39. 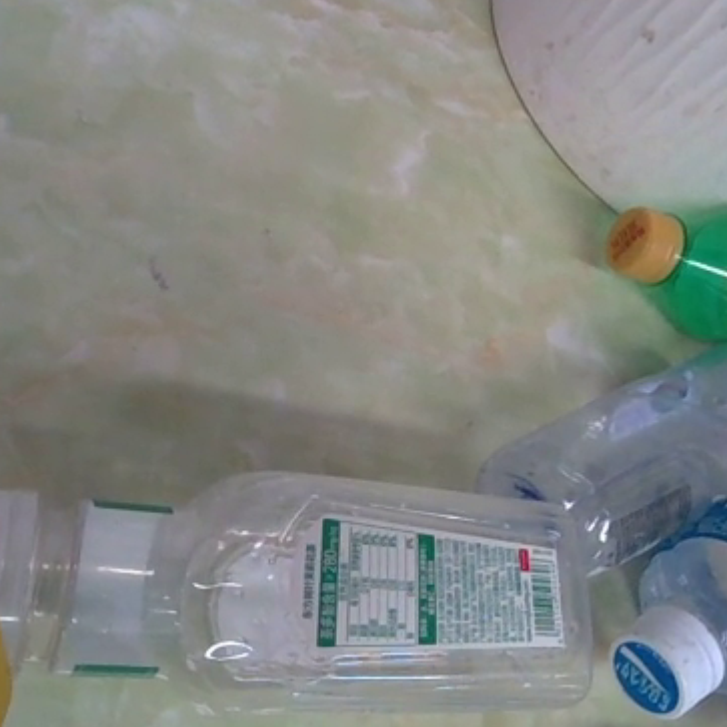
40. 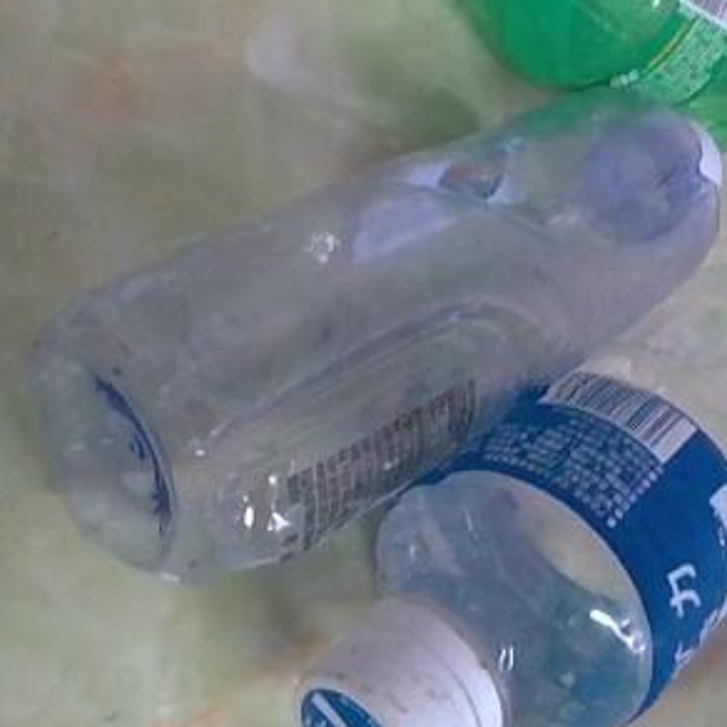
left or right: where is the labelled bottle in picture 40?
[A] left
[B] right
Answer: A
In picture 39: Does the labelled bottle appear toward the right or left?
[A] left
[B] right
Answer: B
